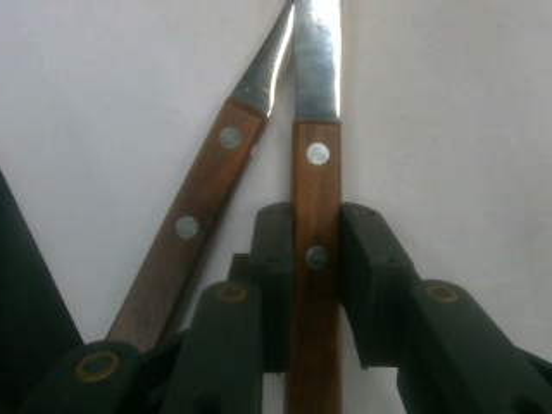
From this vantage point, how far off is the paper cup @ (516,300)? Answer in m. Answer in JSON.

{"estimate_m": null}

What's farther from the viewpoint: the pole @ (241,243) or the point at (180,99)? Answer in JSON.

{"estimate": null}

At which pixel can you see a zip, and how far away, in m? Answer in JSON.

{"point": null, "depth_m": null}

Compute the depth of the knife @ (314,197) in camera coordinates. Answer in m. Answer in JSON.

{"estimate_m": 0.087}

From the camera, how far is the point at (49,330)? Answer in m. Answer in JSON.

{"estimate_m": 0.159}

